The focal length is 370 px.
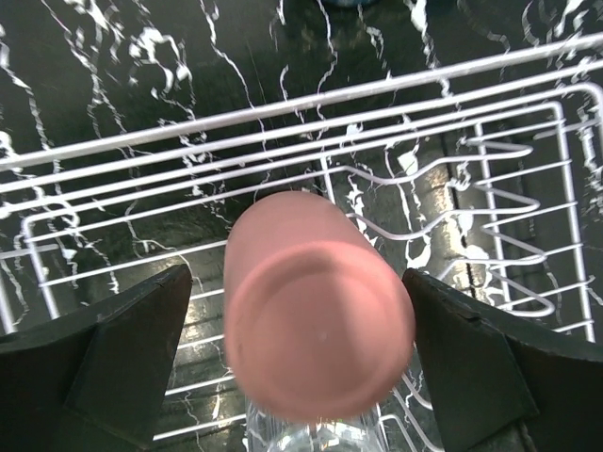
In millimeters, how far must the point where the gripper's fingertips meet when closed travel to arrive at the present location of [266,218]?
31

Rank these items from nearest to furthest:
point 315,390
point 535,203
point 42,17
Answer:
point 315,390 < point 42,17 < point 535,203

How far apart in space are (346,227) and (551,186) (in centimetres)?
23.0

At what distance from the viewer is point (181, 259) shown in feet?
0.848

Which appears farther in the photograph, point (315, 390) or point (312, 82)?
point (312, 82)

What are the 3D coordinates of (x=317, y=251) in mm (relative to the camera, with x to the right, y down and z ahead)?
(5, 7, 110)

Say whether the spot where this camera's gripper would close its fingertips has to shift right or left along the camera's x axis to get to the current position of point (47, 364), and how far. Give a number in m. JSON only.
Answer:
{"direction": "left", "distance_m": 0.045}

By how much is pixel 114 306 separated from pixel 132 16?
0.752 feet

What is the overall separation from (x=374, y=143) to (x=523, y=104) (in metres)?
0.120

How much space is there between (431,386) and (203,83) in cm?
23.0

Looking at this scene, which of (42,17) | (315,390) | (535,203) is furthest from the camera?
(535,203)

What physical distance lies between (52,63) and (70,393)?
9.87 inches

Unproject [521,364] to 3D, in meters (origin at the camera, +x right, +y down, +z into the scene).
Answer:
(0.044, 0.027, 0.073)

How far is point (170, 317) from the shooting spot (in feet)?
0.425

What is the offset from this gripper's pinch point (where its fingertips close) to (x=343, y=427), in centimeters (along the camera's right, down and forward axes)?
(2.0, 6.9, 1.3)

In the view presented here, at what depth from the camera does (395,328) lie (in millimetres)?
114

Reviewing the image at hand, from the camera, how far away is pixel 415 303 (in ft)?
0.458

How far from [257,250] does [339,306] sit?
0.032m

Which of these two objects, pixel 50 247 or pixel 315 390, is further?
pixel 50 247

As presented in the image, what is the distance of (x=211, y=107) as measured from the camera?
9.98 inches

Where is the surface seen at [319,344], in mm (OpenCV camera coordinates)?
(5, 35, 111)

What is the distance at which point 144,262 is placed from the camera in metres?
0.256

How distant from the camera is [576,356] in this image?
0.063 meters

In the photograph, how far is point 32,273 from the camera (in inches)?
9.80

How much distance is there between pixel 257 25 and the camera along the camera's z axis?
253 millimetres

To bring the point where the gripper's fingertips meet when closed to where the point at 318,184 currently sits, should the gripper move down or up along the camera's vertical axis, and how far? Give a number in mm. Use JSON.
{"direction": "up", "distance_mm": 52}
